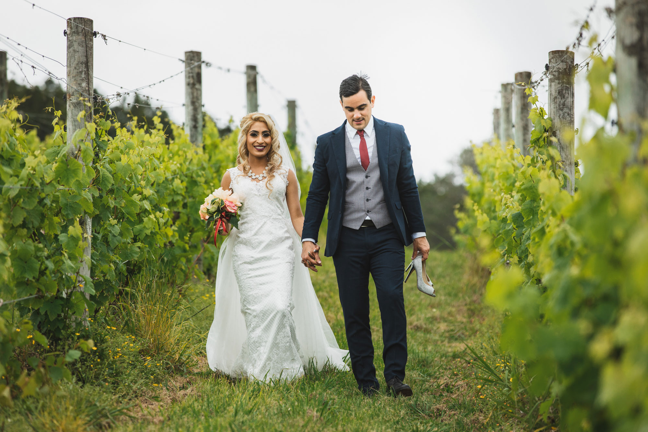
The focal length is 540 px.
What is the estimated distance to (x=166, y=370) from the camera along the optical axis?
389 centimetres

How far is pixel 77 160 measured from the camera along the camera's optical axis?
10.8 ft

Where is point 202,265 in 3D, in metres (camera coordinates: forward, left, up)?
(7.63, 1.70, -0.69)

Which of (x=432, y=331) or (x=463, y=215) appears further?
(x=463, y=215)

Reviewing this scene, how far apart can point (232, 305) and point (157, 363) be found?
84 centimetres

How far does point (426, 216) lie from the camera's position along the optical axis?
89.9 ft

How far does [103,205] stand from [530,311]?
10.3 ft

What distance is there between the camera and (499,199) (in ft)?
19.9

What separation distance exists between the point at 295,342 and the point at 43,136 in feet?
84.8

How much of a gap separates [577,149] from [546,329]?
595mm

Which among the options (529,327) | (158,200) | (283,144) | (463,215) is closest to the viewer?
(529,327)

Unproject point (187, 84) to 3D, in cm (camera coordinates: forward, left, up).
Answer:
(773, 194, 187)

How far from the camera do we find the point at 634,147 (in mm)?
1762

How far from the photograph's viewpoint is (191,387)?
3.64 m

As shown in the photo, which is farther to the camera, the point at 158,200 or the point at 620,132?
the point at 158,200

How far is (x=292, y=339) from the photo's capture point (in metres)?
4.16

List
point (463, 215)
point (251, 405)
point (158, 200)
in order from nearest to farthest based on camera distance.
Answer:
1. point (251, 405)
2. point (158, 200)
3. point (463, 215)

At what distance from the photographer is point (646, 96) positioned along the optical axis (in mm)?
1767

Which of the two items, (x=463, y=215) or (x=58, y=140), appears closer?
(x=58, y=140)

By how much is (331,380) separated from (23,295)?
207cm

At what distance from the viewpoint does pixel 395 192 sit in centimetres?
383

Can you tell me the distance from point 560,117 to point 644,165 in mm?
2113

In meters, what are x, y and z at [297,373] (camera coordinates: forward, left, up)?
(4.04, 0.19, -1.17)
